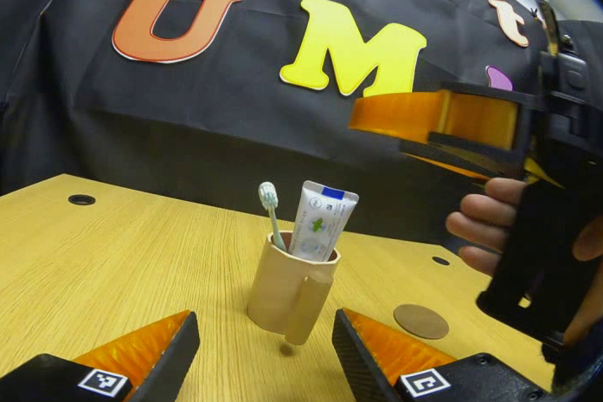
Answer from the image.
Q1. Reading the image line by line, starting at the top like a page of text, which of the beige cup or the white toothpaste tube comes later?
A1. the beige cup

Q2. Turn the image a quarter turn anticlockwise: which of the beige cup or the white toothpaste tube is then nearer the left-hand edge?
A2. the white toothpaste tube

Q3. Because of the round brown coaster at (414,316), which side of the frame is the safe lane, right or left?
A3. left

